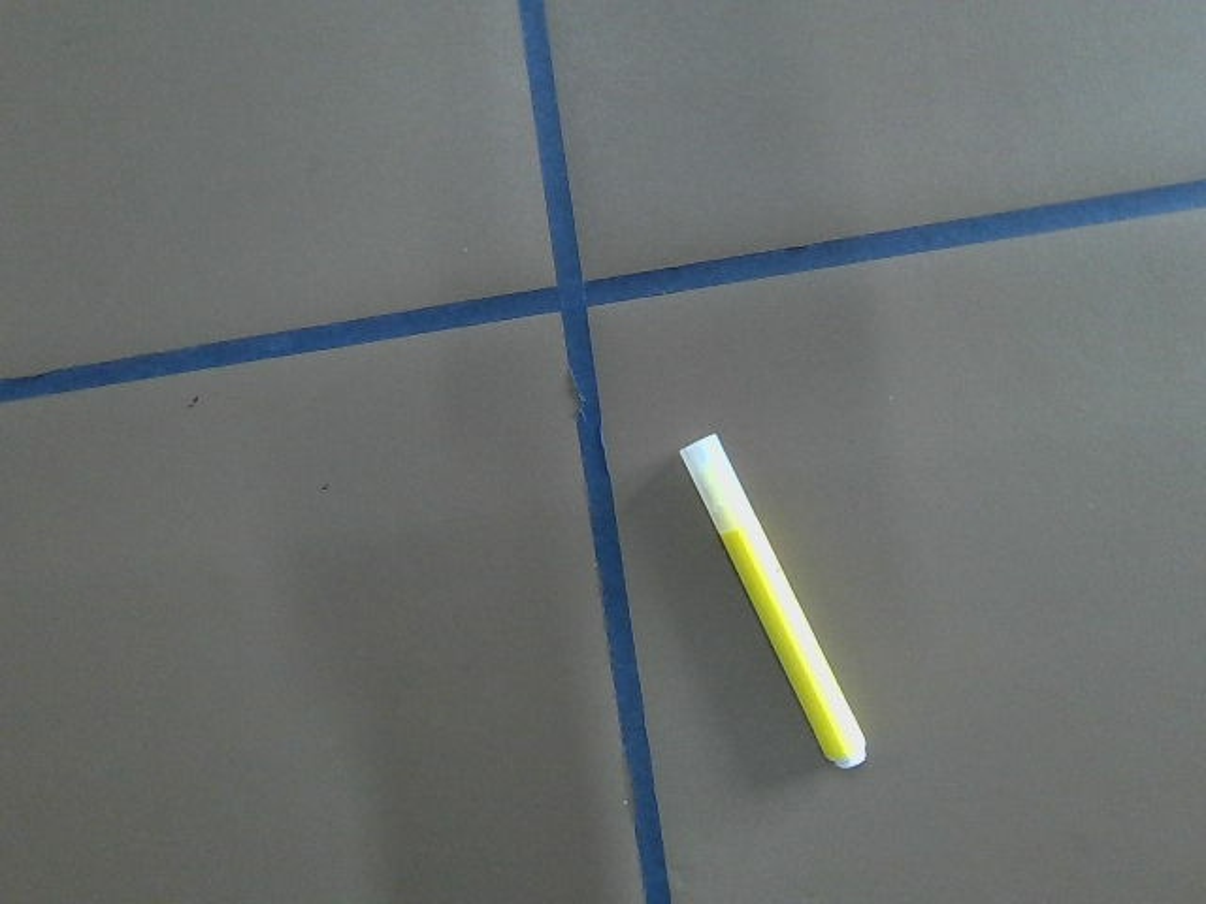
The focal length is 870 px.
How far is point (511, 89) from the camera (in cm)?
34.6
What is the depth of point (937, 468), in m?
0.33
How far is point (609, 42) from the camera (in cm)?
34.3
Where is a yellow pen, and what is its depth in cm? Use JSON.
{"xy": [775, 599], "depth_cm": 32.5}
